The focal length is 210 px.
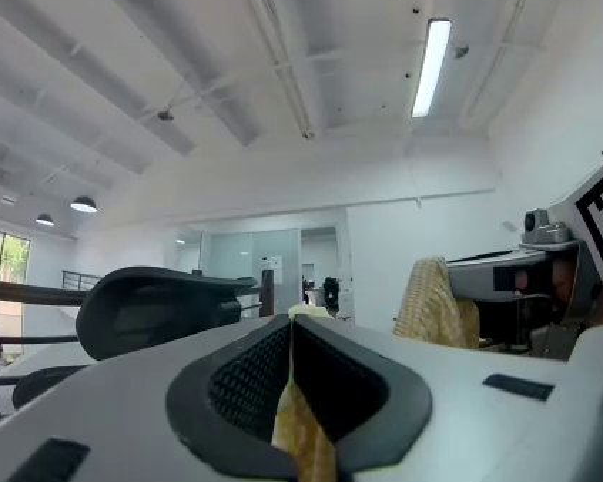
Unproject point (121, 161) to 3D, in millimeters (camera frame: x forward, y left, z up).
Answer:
(3607, 3933, 1616)

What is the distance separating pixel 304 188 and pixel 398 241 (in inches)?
64.83

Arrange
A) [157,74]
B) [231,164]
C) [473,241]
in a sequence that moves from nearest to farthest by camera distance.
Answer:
[157,74] → [473,241] → [231,164]

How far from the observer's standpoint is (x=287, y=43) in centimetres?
170.1

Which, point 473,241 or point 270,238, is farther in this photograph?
point 270,238

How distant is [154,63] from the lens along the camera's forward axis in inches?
74.91

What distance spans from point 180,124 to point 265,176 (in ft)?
6.193

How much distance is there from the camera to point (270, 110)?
9.907ft

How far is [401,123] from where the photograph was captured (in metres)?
3.072

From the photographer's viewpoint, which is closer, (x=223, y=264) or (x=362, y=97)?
(x=362, y=97)

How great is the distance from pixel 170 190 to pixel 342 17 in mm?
4339

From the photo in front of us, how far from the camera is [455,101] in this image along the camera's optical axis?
2436 millimetres

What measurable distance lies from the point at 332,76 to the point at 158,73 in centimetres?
244.5

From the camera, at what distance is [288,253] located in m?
5.405

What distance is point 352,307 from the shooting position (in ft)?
10.531

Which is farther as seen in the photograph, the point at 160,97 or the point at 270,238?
the point at 270,238

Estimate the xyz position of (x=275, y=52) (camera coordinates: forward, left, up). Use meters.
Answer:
(1.840, 0.264, 2.096)

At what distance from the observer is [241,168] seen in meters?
3.690

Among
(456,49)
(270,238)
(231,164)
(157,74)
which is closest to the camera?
(456,49)

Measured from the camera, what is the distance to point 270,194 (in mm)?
3516

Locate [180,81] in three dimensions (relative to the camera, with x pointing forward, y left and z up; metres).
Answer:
(2.301, 1.744, 2.248)

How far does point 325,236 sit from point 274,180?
2435 mm

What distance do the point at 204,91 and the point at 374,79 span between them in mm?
2269
